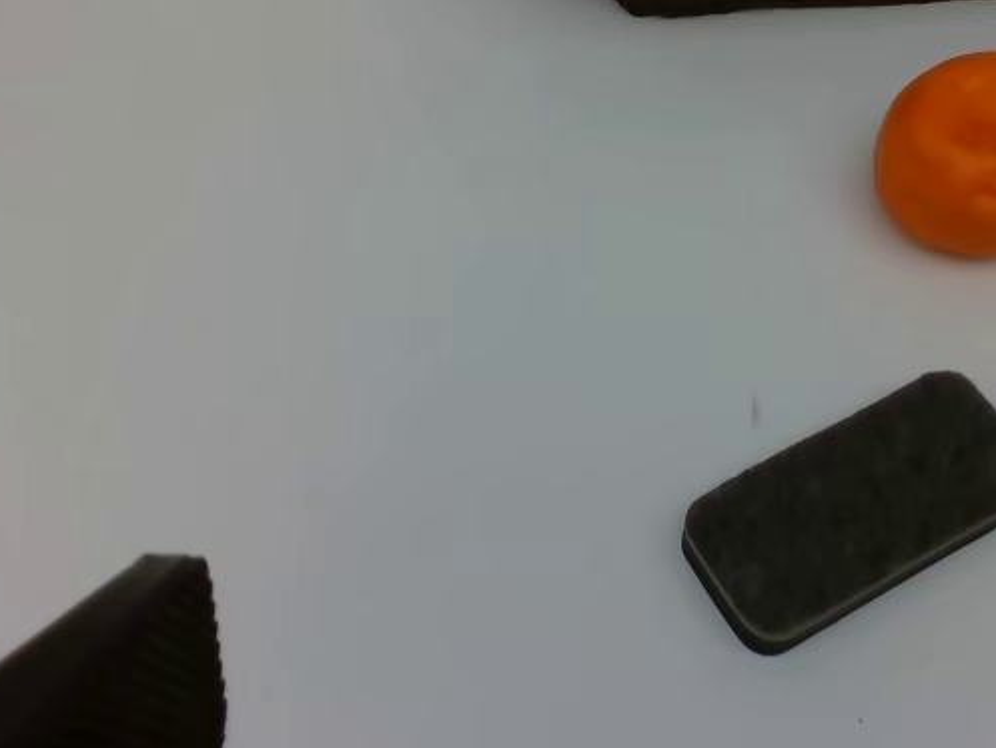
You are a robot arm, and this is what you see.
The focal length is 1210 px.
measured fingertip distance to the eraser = 0.27 meters
